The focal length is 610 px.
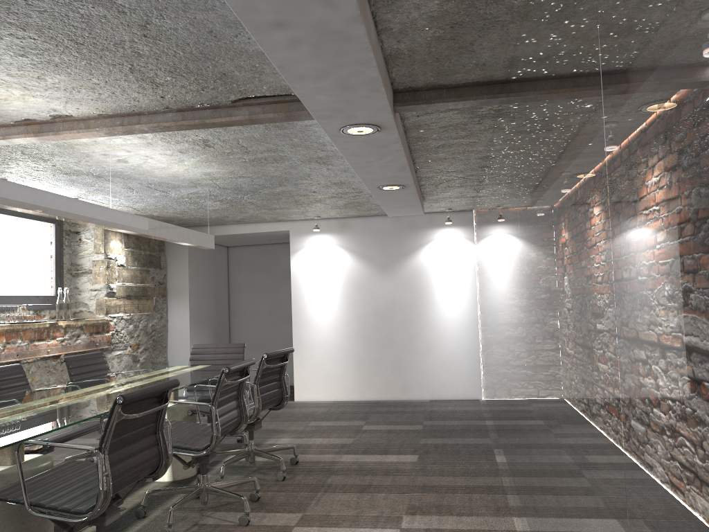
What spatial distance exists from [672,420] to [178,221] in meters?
6.75

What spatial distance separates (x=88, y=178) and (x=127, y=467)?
2.87 meters

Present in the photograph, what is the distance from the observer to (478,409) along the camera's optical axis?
633 cm

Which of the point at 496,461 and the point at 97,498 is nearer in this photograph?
the point at 97,498

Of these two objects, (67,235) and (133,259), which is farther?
(133,259)

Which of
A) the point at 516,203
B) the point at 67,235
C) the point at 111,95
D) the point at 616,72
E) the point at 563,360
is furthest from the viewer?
the point at 67,235

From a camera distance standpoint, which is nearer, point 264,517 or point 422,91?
point 422,91

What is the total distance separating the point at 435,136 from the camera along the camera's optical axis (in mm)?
3807

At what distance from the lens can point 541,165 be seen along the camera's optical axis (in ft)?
6.39

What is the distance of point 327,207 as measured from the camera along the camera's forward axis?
646cm

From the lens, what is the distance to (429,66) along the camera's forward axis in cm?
266

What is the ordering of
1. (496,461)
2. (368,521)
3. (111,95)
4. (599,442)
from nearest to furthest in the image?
1. (599,442)
2. (111,95)
3. (368,521)
4. (496,461)

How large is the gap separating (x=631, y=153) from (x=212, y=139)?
3041 mm

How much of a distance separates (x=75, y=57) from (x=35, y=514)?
1740 mm

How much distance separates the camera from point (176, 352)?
751 cm

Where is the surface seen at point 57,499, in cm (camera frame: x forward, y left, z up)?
(234, 113, -89)

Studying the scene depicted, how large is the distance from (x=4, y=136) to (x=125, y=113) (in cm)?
71

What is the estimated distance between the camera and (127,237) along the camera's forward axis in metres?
6.68

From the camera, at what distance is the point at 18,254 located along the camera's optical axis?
555 centimetres

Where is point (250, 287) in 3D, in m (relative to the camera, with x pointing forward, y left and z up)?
(8.83, 1.50, -0.30)

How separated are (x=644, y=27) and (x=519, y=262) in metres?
1.80

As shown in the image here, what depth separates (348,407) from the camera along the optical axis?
669cm

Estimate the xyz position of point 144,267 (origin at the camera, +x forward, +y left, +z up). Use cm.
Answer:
(702, 240, -1)
